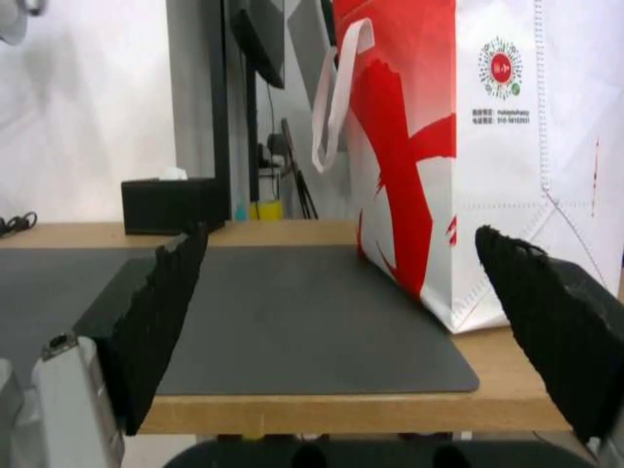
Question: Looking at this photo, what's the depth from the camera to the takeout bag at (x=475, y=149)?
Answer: 11.5 in

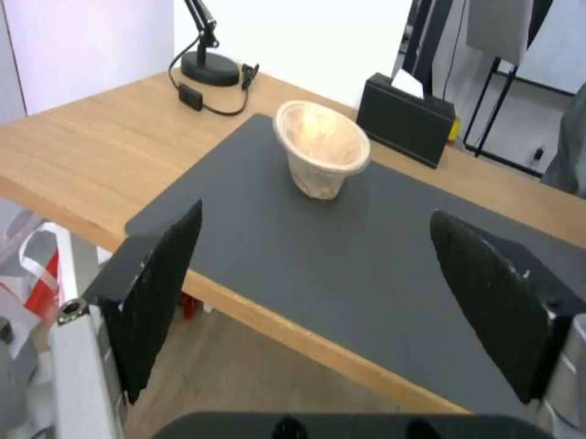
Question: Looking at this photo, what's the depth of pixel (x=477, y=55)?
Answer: 97.8 in

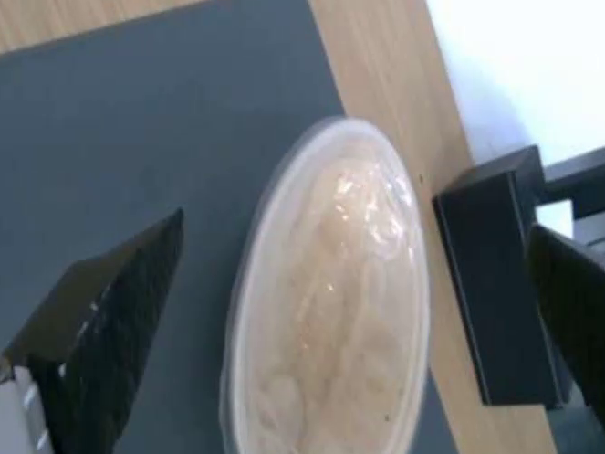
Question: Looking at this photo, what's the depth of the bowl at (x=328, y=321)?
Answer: 12.0 in

